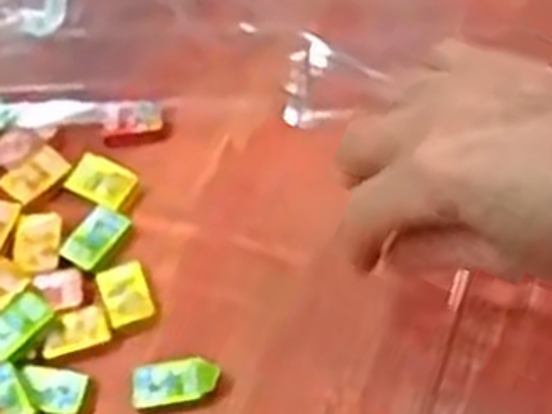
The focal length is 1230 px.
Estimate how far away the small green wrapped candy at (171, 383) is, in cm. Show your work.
Edges: (130, 390), (221, 376)
True size ≈ 3.3 cm
Size in the image = √((221 − 130)² + (390 − 376)²) = 92 px
Depth = focal length × true size / size in the image = 1230 × 3.3 / 92 = 44.1 cm
